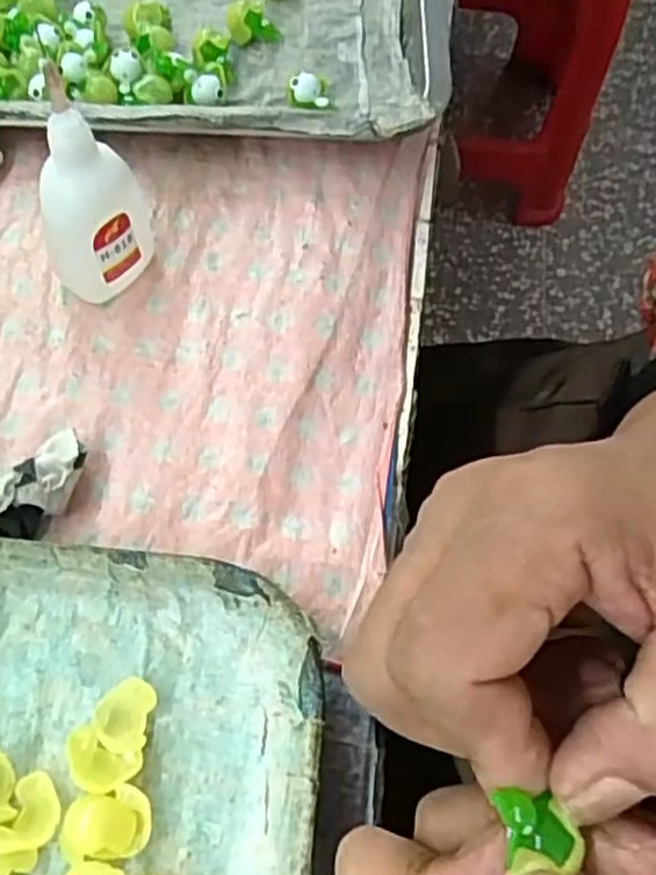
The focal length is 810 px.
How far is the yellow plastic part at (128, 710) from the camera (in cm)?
26.0
